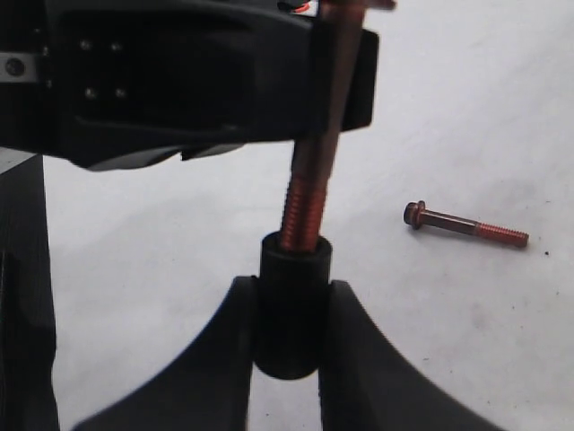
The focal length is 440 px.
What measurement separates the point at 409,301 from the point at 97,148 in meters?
0.203

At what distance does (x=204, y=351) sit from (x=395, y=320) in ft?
0.631

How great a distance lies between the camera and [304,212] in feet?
0.330

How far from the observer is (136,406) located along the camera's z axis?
0.207 feet

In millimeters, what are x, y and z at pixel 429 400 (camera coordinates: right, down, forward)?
(20, 30, 66)

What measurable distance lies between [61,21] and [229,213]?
10.89 inches

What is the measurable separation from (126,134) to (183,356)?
2.09 inches

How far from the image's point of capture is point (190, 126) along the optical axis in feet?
0.316

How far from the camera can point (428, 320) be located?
0.806 feet

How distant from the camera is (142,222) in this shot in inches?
16.26

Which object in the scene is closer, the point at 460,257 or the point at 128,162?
the point at 128,162

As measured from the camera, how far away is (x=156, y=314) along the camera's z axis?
1.061ft

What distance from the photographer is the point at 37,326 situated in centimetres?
36.3

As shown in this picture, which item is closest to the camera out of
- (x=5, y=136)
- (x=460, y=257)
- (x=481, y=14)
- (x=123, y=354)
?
(x=5, y=136)

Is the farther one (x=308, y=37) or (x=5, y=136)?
(x=5, y=136)

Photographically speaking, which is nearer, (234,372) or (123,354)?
(234,372)

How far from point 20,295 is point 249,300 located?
387mm

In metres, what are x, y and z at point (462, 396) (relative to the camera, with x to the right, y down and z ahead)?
(0.081, 0.096, 0.213)

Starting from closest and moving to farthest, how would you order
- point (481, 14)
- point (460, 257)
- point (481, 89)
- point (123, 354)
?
point (460, 257) → point (123, 354) → point (481, 89) → point (481, 14)

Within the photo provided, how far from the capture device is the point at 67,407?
11.55 inches

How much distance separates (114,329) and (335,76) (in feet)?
0.997

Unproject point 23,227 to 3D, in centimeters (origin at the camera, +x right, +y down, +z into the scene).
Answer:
(-29.7, 3.4, 48.9)

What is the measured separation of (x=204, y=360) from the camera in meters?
0.078
